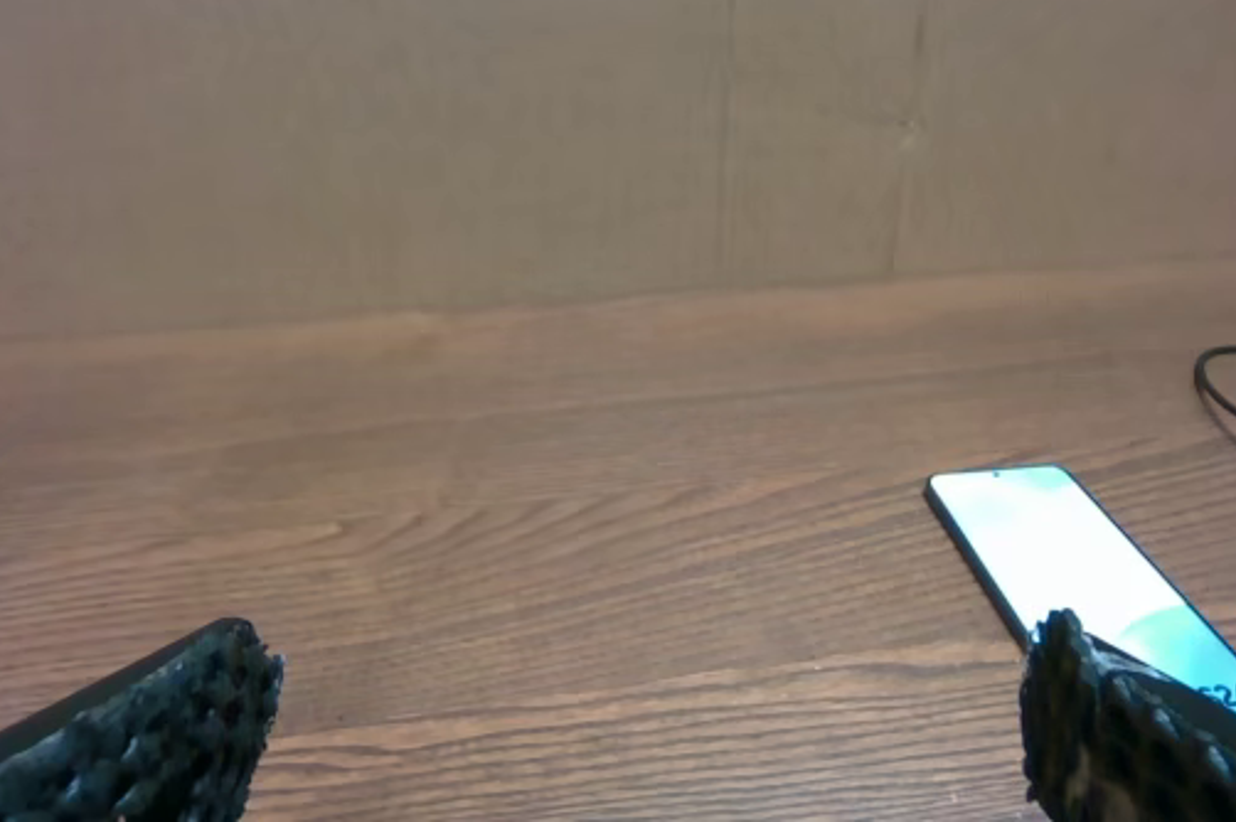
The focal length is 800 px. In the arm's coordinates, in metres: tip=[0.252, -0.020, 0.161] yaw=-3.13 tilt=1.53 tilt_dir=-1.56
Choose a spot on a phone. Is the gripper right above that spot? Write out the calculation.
Phone: pixel (1055, 559)
Where the gripper would land: below the image
Gap right in the image ≈ 0.176 m
Gap up in the image ≈ 0.204 m
Image right, in the arm's axes = (cos(yaw), sin(yaw)) = (cos(-3.13), sin(-3.13)) = (-1.000, -0.012)
Image up, in the arm's axes = (-sin(yaw), cos(yaw)) = (0.012, -1.000)
Move = gap right × image right + gap up × image up = 0.176 × (-1.000, -0.012) + 0.204 × (0.012, -1.000) = (-0.174, -0.206) m
Goal = tip + move = (0.252, -0.020) + (-0.174, -0.206) = (0.078, -0.226) m
Length of the move = √((-0.174)² + (-0.206)²) = 0.270 m
Lined up (within 0.02 m)? 0.270 ≥ 0.02, so no
